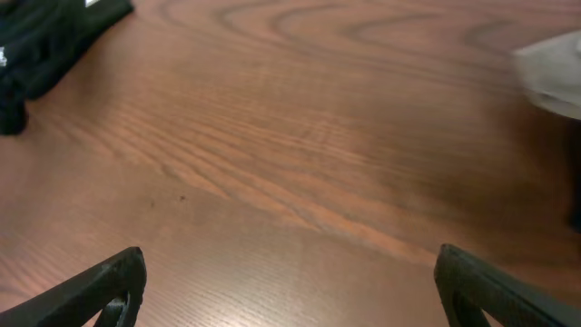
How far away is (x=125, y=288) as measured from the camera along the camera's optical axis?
84 millimetres

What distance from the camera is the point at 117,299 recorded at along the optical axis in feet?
0.269

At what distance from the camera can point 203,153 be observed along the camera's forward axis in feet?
1.159

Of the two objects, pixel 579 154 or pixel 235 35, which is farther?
pixel 235 35

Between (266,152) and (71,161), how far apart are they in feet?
0.913

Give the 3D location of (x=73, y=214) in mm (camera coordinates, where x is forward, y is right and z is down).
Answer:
(364, -268, 66)

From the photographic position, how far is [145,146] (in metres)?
0.377

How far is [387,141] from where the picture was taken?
30.6 centimetres

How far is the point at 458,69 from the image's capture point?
317 millimetres

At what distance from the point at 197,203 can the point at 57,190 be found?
21.0 cm

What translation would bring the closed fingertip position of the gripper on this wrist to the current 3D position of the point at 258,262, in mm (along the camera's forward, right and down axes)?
(197, -29, 65)

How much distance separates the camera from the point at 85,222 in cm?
35.6

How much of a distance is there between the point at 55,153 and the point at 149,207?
18.9 cm

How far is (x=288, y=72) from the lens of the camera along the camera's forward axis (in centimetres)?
36.8

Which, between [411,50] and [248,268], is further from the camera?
[411,50]

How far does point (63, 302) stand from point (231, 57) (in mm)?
379

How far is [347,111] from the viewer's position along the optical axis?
12.98 inches

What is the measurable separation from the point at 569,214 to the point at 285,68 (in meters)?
0.316

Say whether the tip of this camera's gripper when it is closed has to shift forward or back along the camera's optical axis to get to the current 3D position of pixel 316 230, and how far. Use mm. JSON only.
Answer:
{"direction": "forward", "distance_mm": 195}

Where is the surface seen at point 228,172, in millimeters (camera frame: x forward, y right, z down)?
(336, -68, 11)

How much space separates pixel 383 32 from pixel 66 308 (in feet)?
1.267

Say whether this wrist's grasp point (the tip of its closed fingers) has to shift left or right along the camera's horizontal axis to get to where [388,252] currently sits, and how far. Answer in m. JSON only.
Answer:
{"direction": "right", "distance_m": 0.092}

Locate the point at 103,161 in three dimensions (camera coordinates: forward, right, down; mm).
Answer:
(385, -243, -1)

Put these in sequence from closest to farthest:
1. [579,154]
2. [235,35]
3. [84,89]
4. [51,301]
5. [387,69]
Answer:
[51,301], [579,154], [387,69], [235,35], [84,89]

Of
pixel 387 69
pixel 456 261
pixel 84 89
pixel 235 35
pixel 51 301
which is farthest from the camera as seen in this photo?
pixel 84 89

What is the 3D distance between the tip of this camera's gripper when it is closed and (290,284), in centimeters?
19.9

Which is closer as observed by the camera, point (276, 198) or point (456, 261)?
point (456, 261)
